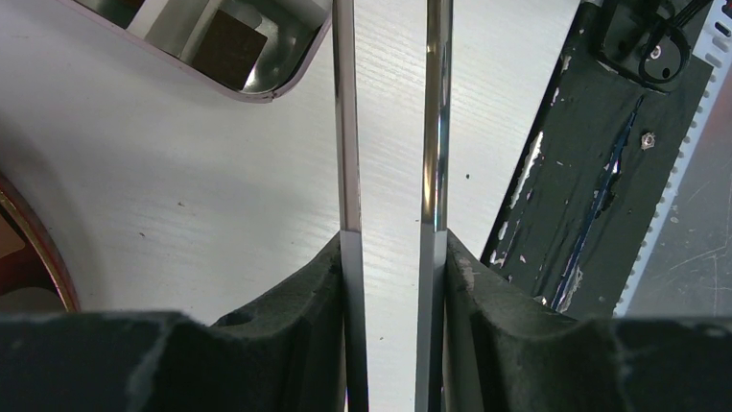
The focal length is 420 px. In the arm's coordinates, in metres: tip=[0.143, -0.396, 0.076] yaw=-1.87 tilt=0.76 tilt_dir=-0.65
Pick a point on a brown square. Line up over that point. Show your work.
Brown square: at (231, 44)
Where the gripper would land: (355, 197)
Error right in the image ≈ -0.052 m
Error up in the image ≈ 0.068 m
Image right, in the arm's axes = (cos(yaw), sin(yaw)) = (cos(-1.87), sin(-1.87)) = (-0.295, -0.956)
Image up, in the arm's axes = (-sin(yaw), cos(yaw)) = (0.956, -0.295)
Move = error right × image right + error up × image up = -0.052 × (-0.295, -0.956) + 0.068 × (0.956, -0.295) = (0.080, 0.030) m
Target = tip + move = (0.143, -0.396) + (0.080, 0.030) = (0.223, -0.366) m
Distance to move = √(0.080² + 0.030²) = 0.085 m
Lined up already (within 0.02 m)? 0.085 ≥ 0.02, so no
